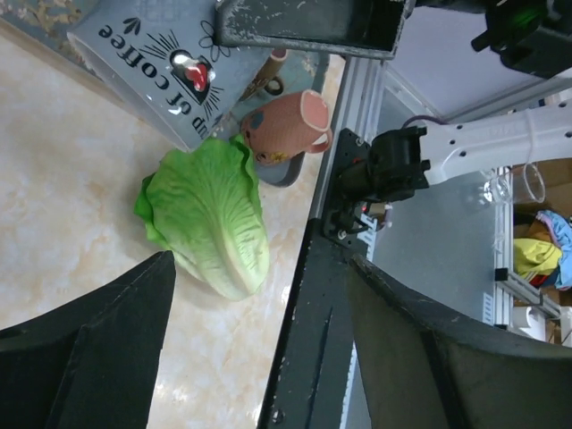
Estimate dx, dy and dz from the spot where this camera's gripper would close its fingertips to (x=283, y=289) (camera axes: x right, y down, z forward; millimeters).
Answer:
(7, 80, 368)

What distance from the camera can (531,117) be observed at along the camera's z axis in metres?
0.450

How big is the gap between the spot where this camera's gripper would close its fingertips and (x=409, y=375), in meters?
0.073

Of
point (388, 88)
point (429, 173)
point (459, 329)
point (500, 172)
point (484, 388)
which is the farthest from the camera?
point (500, 172)

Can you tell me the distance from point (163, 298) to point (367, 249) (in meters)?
0.527

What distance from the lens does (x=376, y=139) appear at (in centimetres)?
53.2

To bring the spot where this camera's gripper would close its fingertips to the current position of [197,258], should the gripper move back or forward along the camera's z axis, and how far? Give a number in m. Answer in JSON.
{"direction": "forward", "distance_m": 0.246}

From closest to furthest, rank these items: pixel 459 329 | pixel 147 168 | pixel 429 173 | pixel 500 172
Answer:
1. pixel 459 329
2. pixel 147 168
3. pixel 429 173
4. pixel 500 172

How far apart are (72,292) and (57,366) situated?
1.131 feet

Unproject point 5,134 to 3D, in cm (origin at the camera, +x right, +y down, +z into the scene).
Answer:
(-26.8, -7.7, 34.7)

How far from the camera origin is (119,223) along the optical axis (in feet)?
1.308

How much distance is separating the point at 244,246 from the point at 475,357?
1.124 feet

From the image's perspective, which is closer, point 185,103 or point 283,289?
point 185,103

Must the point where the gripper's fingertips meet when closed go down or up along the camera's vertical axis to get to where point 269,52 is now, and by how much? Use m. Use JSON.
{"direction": "up", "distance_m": 0.090}

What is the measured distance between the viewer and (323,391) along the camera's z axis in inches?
20.32

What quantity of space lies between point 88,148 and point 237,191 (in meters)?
0.166

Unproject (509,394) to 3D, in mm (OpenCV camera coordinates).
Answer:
(31, 25, 56)

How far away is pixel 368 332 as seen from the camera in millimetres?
121

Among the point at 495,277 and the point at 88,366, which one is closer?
the point at 88,366

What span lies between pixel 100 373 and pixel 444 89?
85.6cm

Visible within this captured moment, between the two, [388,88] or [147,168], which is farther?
[388,88]

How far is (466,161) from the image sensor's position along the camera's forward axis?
1.564 ft

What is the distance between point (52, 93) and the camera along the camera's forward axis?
0.380 metres

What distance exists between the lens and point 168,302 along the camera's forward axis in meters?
0.141

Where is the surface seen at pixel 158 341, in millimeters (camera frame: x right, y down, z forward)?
(-43, 43, 126)

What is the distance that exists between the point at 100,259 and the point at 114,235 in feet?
0.095

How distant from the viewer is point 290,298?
1.739ft
